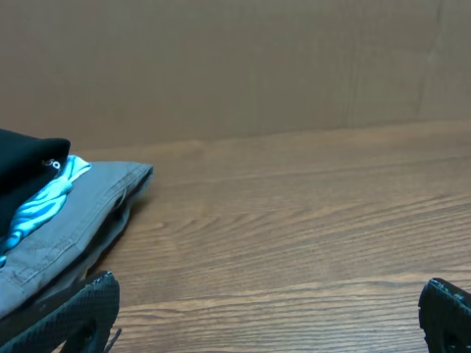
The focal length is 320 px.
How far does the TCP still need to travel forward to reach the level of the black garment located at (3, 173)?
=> 18.6 centimeters
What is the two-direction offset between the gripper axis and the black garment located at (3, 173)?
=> left 24.2 centimeters, down 4.9 centimeters
